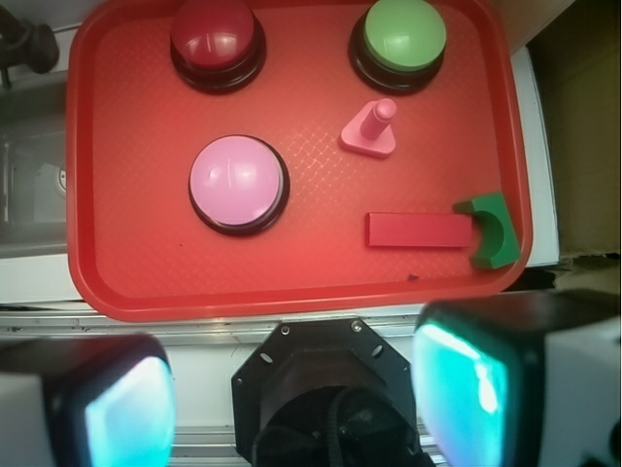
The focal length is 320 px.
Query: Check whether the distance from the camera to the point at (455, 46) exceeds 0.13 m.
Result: Yes
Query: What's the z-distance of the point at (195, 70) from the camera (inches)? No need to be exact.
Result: Somewhere near 11 in.
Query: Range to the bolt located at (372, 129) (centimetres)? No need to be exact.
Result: 27 cm, roughly.
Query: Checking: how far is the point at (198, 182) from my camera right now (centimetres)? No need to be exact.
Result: I'd estimate 25 cm.
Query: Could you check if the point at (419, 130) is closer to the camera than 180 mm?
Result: No
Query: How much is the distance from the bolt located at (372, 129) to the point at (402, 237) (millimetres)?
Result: It's about 95 mm.
